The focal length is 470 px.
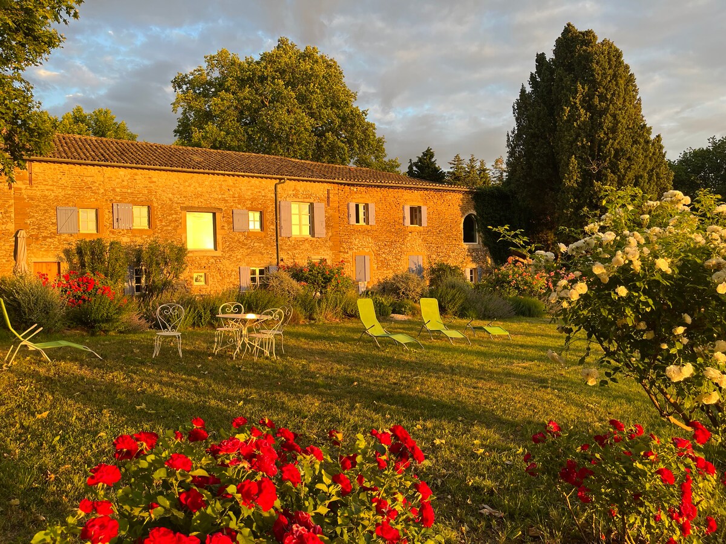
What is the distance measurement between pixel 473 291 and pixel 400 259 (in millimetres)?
4452

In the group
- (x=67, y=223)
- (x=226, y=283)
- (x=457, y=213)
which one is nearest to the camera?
(x=67, y=223)

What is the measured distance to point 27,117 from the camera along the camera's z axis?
26.3ft

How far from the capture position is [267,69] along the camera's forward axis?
87.8 feet

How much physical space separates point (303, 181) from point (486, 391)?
43.3ft

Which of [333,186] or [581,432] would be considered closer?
[581,432]

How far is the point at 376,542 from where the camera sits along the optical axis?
1660 mm

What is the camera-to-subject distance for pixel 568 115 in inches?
770

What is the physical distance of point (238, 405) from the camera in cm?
507

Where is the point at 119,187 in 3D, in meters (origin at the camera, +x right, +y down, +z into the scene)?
(-7.39, -2.56, 14.38)

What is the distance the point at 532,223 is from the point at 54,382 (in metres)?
20.7

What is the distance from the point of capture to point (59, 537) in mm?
1393

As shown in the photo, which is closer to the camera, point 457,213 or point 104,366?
point 104,366

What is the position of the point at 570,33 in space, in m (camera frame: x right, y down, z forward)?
(8.85, -10.17, 20.17)

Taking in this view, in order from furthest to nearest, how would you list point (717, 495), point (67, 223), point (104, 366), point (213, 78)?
point (213, 78), point (67, 223), point (104, 366), point (717, 495)

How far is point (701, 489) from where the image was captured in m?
2.51

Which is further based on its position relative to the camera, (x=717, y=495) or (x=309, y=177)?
(x=309, y=177)

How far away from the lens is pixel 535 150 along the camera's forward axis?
21016mm

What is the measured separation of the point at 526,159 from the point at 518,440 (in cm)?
1933

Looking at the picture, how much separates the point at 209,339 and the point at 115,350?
1.82 meters

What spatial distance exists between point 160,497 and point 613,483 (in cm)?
213

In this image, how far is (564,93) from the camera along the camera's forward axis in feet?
65.1

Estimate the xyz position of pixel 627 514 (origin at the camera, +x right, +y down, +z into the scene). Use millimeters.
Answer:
(1329, 1217, 2379)
